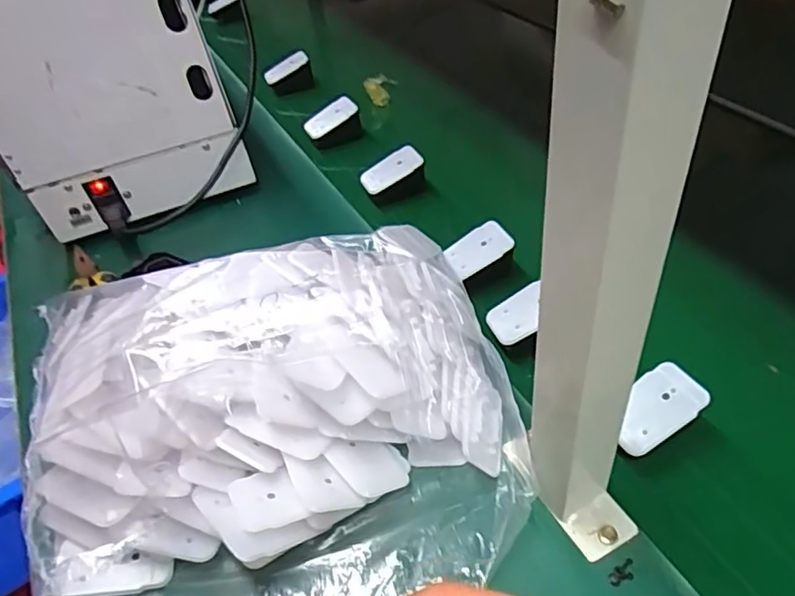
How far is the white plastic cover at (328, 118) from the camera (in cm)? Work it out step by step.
Edge pixels: (303, 128), (359, 128)
True size: about 7.0 cm
Apparent size = 359 - 303 = 56 px
Focal length: about 590 px
Distance = focal length * true size / apparent size = 590 * 7.0 / 56 = 73.8 cm
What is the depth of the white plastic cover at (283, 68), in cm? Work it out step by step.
Edge pixels: (264, 81), (306, 54)
True size: about 7.1 cm
Apparent size = sqrt((306 - 264)^2 + (81 - 54)^2) = 50 px
Distance = focal length * true size / apparent size = 590 * 7.1 / 50 = 83.8 cm
